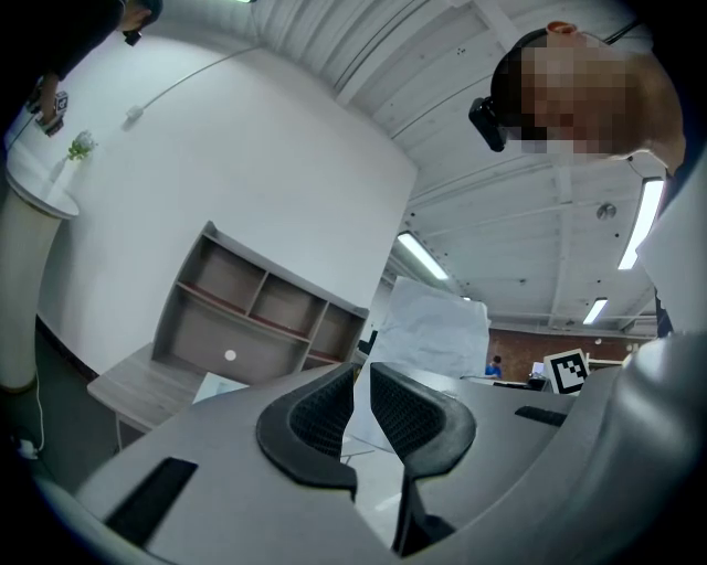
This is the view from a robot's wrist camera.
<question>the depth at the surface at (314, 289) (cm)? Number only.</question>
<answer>86.6</answer>
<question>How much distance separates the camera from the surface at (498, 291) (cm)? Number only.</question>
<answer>286.9</answer>
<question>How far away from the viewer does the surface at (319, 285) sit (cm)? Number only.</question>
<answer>89.8</answer>
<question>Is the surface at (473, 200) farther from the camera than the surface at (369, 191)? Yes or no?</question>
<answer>yes</answer>
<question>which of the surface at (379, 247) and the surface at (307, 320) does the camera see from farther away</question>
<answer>surface at (379, 247)</answer>
